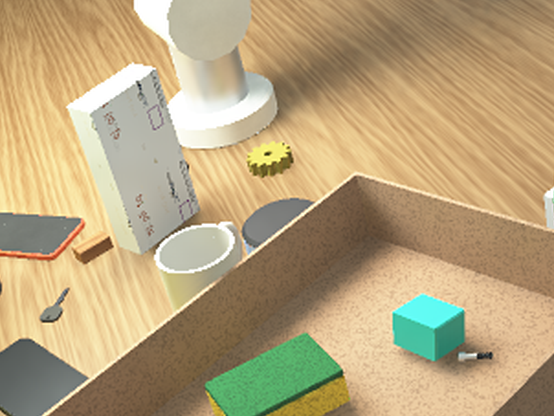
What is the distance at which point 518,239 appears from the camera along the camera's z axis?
3.167ft

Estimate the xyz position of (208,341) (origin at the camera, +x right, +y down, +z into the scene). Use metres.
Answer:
(-0.061, 0.119, 0.988)

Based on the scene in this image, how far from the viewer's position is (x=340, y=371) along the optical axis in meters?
0.902

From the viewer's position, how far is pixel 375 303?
1.022 metres

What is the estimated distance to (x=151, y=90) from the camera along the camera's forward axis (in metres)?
1.141

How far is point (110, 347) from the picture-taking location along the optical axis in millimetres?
1060

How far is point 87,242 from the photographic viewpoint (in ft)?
3.929

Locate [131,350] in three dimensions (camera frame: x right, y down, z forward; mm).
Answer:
(-122, 119, 925)

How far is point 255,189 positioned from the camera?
1.241m

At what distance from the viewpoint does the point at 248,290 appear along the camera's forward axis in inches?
39.73

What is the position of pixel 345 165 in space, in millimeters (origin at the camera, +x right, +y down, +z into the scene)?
(75, -46, 1240)

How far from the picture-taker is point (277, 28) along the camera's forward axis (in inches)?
62.58
